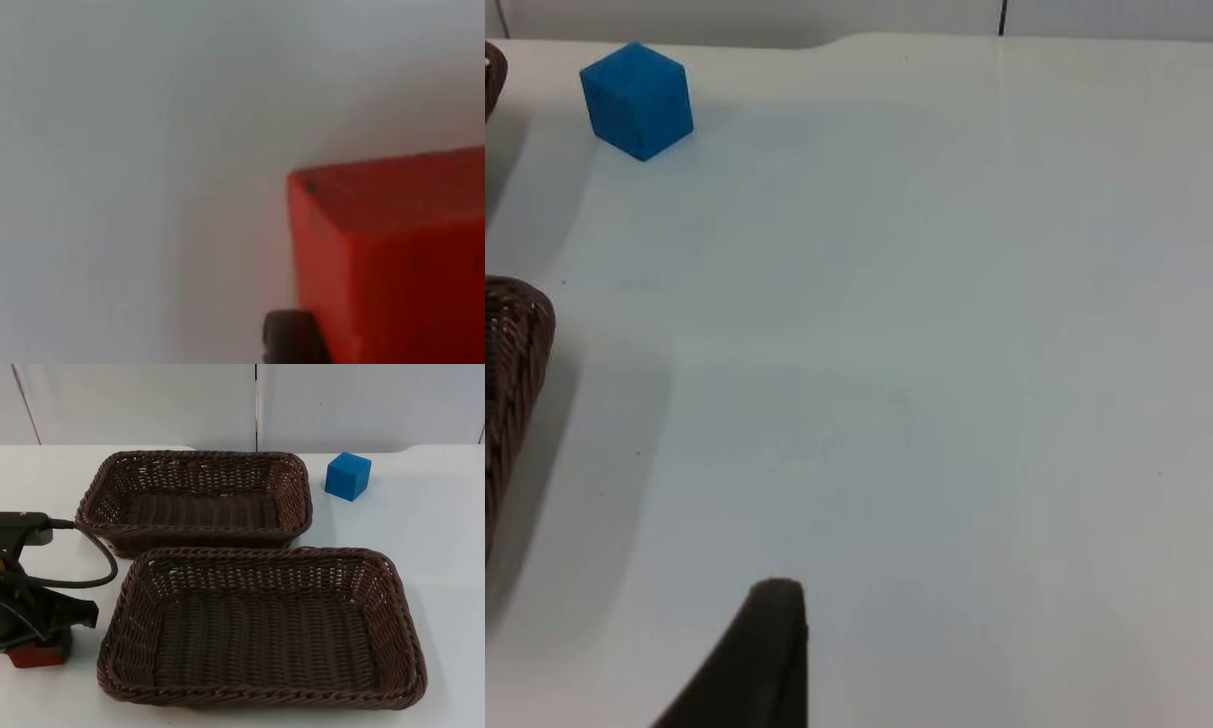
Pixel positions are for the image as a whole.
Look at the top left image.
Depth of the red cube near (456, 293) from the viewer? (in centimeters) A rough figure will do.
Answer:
Roughly 9cm from the viewpoint.
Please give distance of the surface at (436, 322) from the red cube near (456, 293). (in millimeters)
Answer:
Estimated: 4mm.
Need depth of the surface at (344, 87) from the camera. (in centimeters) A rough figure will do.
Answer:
Looks like 13cm.
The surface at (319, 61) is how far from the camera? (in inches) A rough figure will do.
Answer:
Looks like 5in.
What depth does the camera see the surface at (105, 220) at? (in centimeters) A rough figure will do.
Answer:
I'd say 13cm.
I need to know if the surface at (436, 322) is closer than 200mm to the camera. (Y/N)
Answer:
Y
